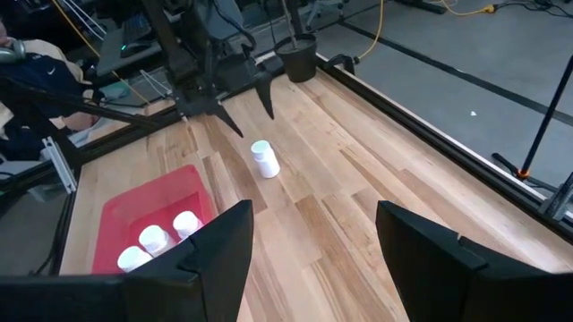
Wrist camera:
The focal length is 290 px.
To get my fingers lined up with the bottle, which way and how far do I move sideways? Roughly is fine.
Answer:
left: 62 mm
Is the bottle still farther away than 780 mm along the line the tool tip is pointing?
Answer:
nope
